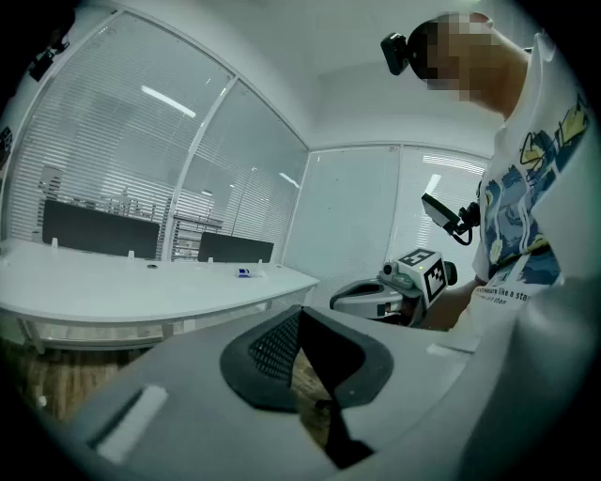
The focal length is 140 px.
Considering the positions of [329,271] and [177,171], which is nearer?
[177,171]

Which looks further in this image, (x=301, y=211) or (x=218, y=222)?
(x=301, y=211)

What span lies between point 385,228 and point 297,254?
0.99 m

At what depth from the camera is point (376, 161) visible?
4.266 ft

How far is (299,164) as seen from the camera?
168.0 cm

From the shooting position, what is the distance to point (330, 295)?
1.39 meters

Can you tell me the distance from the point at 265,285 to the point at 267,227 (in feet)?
2.27

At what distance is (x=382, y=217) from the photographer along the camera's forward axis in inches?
48.13

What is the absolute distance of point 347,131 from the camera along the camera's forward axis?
59.15 inches

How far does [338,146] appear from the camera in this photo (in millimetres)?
1529

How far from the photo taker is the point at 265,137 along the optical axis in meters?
1.19

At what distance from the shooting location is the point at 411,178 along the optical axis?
43.38 inches

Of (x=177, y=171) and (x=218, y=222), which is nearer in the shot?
(x=177, y=171)

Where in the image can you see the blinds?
(102, 141)

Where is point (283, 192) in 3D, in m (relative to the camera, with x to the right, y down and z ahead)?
(-0.197, -0.516, 1.567)

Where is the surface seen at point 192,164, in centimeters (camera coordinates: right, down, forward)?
(-74.8, -50.5, 78.5)

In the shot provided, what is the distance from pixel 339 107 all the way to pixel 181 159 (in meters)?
2.12

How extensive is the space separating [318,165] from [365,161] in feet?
1.89
